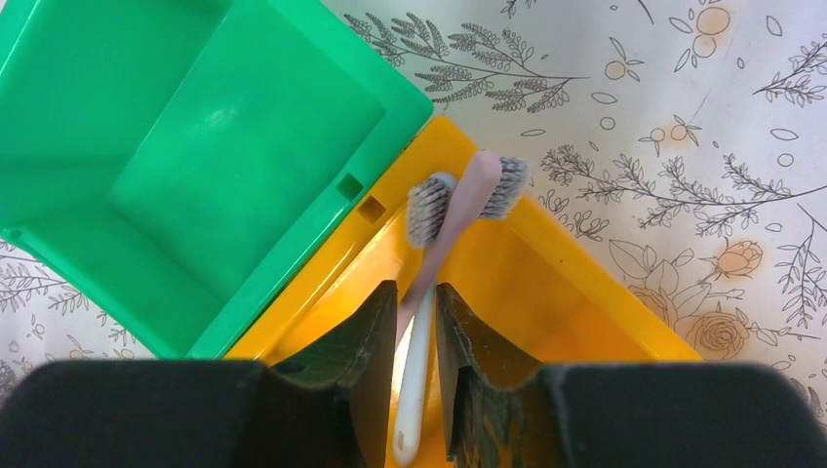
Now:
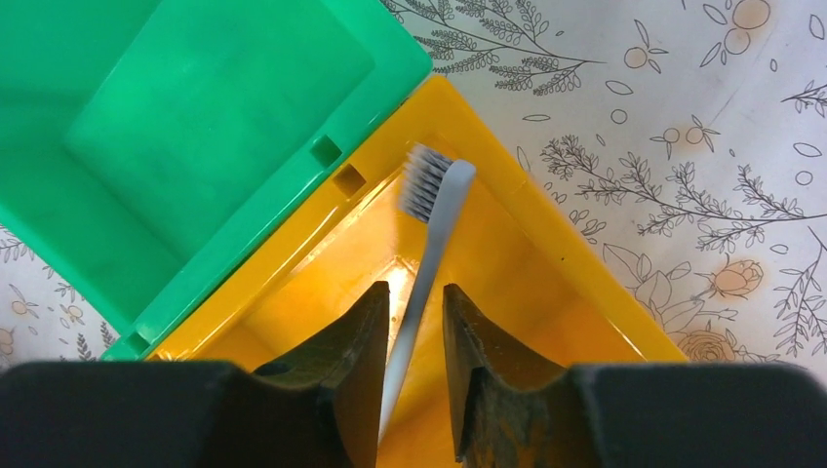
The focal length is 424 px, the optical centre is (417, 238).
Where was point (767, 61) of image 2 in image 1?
[734, 60]
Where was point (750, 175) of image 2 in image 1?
[735, 163]
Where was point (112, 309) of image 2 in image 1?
[163, 345]
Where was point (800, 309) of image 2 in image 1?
[803, 282]
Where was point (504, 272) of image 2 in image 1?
[520, 276]
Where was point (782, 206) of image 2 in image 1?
[770, 187]
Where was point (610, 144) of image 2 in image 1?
[602, 149]
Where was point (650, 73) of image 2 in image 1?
[630, 82]
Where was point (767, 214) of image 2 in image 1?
[757, 197]
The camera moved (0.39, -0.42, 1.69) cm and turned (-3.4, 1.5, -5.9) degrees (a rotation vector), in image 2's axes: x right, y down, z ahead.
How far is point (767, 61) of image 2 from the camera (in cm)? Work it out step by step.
Match in image 1: (734, 60)
Lens distortion: small
Without the rotation = (734, 60) rotated by (3.4, -1.5, 5.9) degrees = (742, 67)
Parallax in x = 742 - 767 = -25 px
Pixels from centre = 742 - 417 = 325 px
Depth = (focal length * move right - pixels from centre * move ahead) / parallax = (424 * 0.39 - 325 * 1.69) / (-25) = (165.36 - 549.25) / (-25) = -383.89 / (-25) = 15.4 cm
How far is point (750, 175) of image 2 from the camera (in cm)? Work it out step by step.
Match in image 1: (735, 163)
Lens distortion: small
Without the rotation = (735, 163) rotated by (3.4, -1.5, 5.9) degrees = (728, 171)
Parallax in x = 728 - 750 = -22 px
Pixels from centre = 728 - 417 = 311 px
Depth = (focal length * move right - pixels from centre * move ahead) / parallax = (424 * 0.39 - 311 * 1.69) / (-22) = (165.36 - 525.59) / (-22) = -360.23 / (-22) = 16.4 cm
